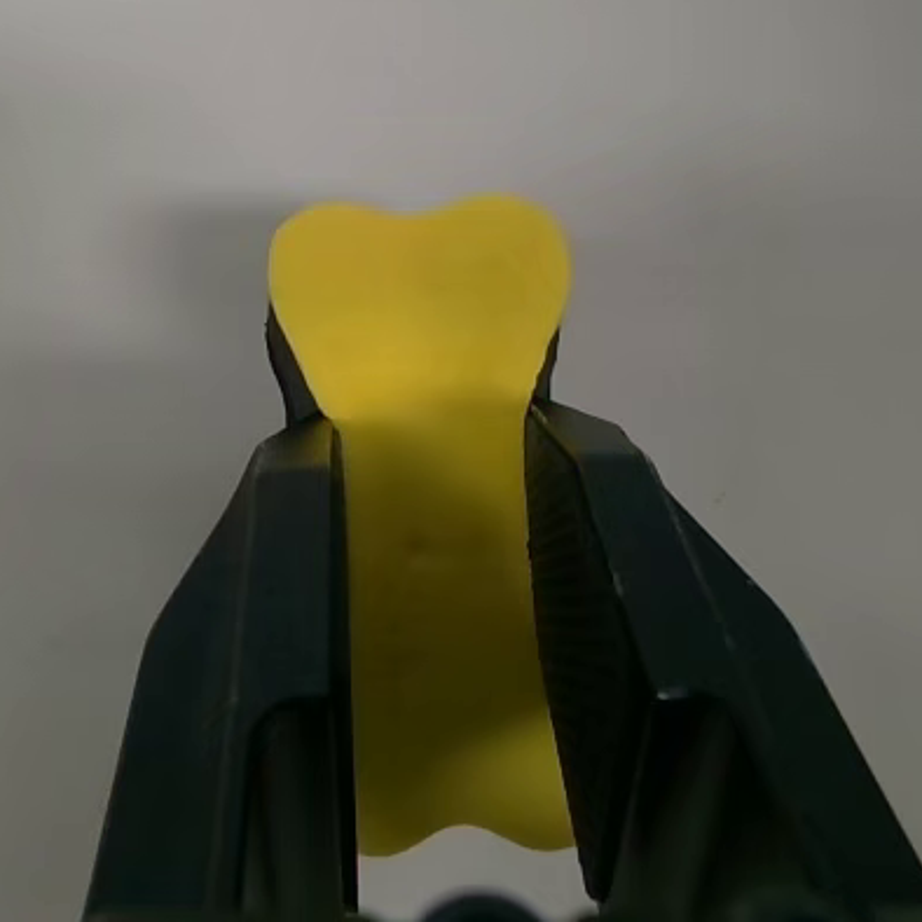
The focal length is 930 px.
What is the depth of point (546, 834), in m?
0.086
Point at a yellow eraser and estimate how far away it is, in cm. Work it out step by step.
Position in the image: (422, 384)
Endpoints: (419, 213), (437, 828)
Size in pixels = sqrt((437 - 419)^2 + (828 - 213)^2) = 615 px
Physical size ≈ 6.4 cm
Depth = focal length * physical size / size in pixels = 930 * 6.4 / 615 = 9.7 cm
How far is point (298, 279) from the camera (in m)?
0.103
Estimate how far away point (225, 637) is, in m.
0.065
